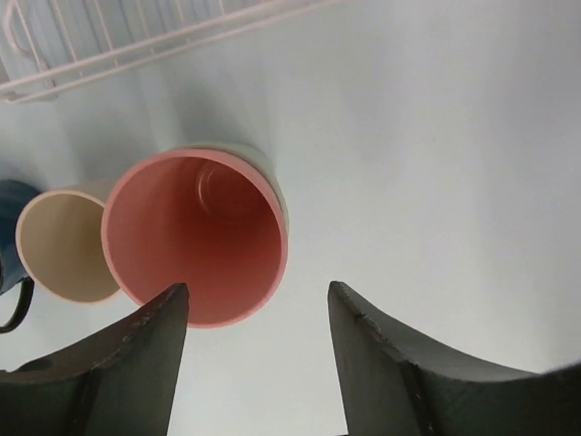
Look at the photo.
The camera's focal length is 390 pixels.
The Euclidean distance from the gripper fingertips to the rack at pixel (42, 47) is 0.29 m.
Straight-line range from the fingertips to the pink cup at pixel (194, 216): 0.15 m.
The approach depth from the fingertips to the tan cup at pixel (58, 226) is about 0.11 m.
